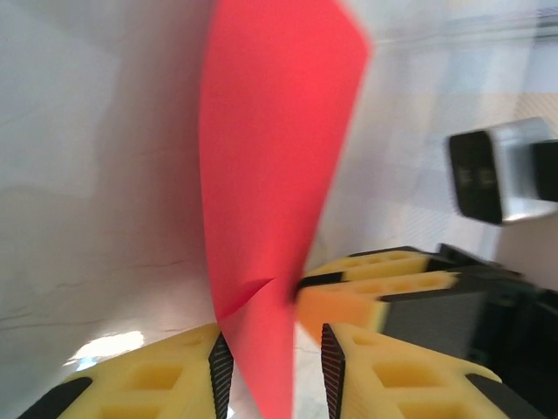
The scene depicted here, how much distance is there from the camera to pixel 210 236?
0.115 m

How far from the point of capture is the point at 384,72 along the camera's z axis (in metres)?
0.191

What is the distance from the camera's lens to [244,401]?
15.2 cm

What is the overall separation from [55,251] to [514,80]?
26.40 inches

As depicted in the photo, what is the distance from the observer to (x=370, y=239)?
226 millimetres

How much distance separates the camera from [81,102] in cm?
7.7

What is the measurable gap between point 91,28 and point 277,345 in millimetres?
135

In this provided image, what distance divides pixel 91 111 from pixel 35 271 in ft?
0.128

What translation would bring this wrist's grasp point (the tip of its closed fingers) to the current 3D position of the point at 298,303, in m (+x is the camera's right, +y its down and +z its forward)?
(0.010, 0.005, 0.055)

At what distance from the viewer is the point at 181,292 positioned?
11.2 centimetres

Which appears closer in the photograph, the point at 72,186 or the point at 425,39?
the point at 72,186

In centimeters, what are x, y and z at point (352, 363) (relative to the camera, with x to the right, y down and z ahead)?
(1.6, 3.0, 6.7)

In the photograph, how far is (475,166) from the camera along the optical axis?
0.513 ft

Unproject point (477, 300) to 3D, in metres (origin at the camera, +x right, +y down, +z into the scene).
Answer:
(0.071, 0.032, 0.119)

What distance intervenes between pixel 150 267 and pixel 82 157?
0.120ft

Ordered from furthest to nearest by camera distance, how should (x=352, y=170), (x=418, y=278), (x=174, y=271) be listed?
1. (x=352, y=170)
2. (x=418, y=278)
3. (x=174, y=271)

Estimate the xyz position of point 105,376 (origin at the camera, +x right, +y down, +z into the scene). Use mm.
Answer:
(-32, 31, 64)

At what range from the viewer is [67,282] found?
8.3cm

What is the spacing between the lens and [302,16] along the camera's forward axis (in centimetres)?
12.5

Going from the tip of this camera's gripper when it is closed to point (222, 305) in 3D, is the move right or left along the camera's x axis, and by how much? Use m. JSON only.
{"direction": "left", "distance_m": 0.019}

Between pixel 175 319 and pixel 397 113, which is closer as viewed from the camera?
pixel 175 319

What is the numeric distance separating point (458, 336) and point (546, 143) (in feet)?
0.253

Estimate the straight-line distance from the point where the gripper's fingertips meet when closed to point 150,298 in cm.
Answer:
4.0

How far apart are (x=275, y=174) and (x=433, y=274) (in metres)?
0.078

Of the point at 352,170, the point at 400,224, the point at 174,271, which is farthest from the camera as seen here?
the point at 400,224

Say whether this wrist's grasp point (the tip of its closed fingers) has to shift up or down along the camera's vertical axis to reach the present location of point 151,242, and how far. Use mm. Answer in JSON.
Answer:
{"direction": "up", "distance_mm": 26}

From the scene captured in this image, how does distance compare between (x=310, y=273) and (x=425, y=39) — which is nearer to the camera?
(x=310, y=273)
